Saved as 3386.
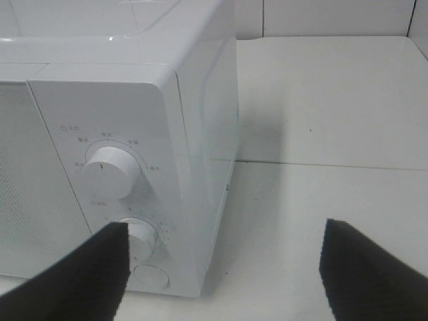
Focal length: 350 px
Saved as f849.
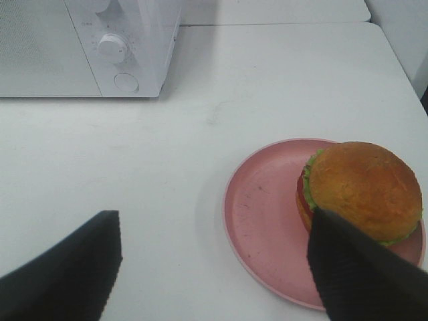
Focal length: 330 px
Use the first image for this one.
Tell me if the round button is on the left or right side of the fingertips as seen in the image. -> left
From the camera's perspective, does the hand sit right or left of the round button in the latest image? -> right
